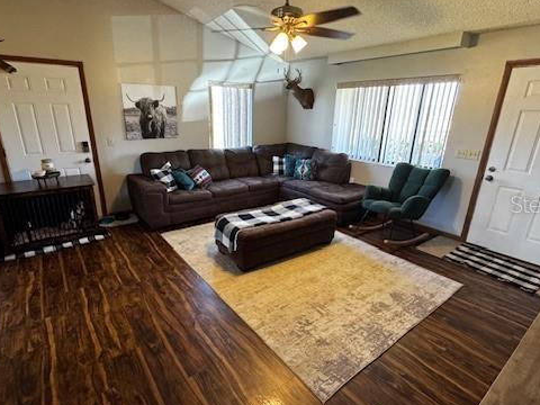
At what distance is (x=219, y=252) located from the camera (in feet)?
10.9

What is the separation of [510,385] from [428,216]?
129 inches

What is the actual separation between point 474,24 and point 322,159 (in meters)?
2.51

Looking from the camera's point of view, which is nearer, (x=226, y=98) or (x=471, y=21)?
(x=471, y=21)

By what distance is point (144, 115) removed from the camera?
4.31 meters

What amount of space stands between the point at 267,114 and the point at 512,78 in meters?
3.64

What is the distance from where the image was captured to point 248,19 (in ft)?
13.6

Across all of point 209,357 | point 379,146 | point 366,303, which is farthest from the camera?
point 379,146

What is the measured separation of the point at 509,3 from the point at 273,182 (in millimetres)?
3354

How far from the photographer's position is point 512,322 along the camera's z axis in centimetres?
243

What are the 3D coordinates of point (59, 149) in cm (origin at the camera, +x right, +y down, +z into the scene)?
(-279, -70, 372)

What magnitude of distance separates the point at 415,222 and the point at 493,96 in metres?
1.78

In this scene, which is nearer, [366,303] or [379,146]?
[366,303]

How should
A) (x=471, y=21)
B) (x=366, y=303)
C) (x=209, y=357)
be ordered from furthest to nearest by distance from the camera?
(x=471, y=21) > (x=366, y=303) > (x=209, y=357)

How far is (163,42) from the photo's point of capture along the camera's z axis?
4241 mm

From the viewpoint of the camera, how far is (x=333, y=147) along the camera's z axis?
5.22m

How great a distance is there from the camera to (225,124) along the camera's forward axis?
5.28 metres

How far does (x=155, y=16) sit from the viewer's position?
4.10 m

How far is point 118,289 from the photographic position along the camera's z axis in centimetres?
264

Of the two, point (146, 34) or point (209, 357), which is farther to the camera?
point (146, 34)

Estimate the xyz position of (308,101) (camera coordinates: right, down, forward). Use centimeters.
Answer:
(69, -184, 538)

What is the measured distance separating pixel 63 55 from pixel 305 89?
12.2 feet

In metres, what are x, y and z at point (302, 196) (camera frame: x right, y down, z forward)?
(0.49, -0.10, 4.61)
